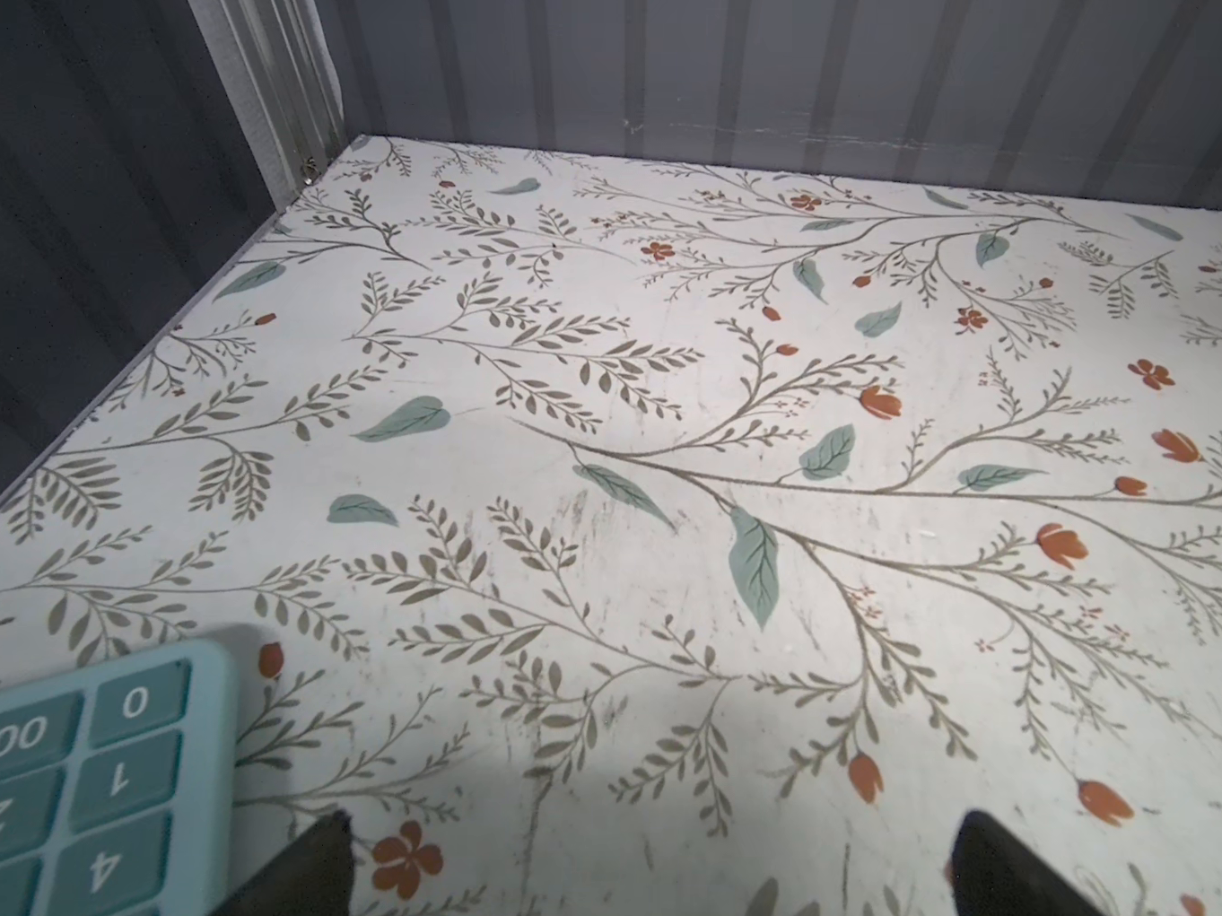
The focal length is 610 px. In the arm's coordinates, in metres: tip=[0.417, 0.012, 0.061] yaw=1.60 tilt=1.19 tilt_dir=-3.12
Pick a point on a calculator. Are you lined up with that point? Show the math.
Calculator: at (4, 804)
Going straight down, the gripper lands at: (640, 915)
Error right in the picture ≈ -0.129 m
Error up in the picture ≈ 0.016 m
Picture right, in the arm's axes = (cos(yaw), sin(yaw)) = (cos(1.60), sin(1.60)) = (-0.029, 1.000)
Picture up, in the arm's axes = (-sin(yaw), cos(yaw)) = (-1.000, -0.029)
Move = error right × picture right + error up × picture up = -0.129 × (-0.029, 1.000) + 0.016 × (-1.000, -0.029) = (-0.012, -0.129) m
Goal = tip + move = (0.417, 0.012) + (-0.012, -0.129) = (0.405, -0.117) m
Length of the move = √((-0.012)² + (-0.129)²) = 0.130 m
Lined up (within 0.02 m)? 0.130 ≥ 0.02, so no
